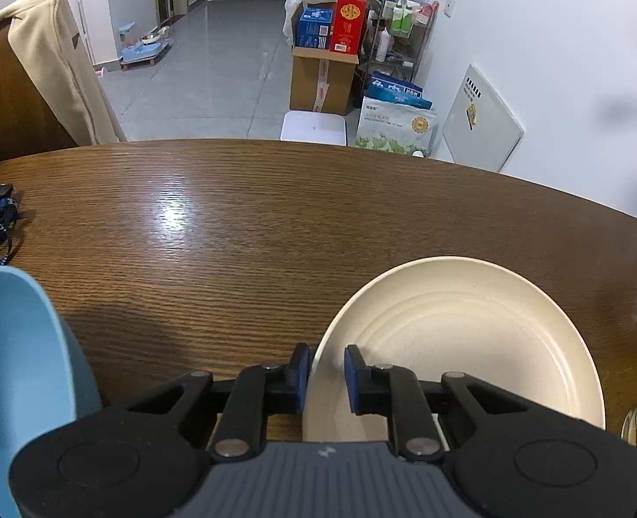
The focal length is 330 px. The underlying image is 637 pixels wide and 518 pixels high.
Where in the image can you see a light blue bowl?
[20, 373]

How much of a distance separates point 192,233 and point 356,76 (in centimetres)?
162.6

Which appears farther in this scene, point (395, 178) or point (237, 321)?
point (395, 178)

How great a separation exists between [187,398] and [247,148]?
0.239 meters

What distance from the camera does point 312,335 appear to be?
189mm

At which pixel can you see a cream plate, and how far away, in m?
(462, 338), 0.184 m

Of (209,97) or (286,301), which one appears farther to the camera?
(209,97)

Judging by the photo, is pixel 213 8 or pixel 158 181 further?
pixel 213 8

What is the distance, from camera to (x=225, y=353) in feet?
0.581

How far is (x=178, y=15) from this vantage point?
2.743 m

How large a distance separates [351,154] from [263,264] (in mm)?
136

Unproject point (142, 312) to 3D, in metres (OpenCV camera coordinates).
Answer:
(-0.112, 0.033, 0.183)

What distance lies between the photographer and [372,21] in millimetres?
1251

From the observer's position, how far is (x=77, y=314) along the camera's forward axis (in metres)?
0.176

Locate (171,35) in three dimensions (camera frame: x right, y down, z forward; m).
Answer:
(-1.400, -2.123, 2.324)

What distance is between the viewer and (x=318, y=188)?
25.3 centimetres

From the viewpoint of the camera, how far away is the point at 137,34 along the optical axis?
1.908m

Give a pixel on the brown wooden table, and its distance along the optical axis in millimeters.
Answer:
(243, 225), 227 millimeters

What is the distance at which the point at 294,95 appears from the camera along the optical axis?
1.557m

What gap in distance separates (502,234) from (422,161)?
101 mm
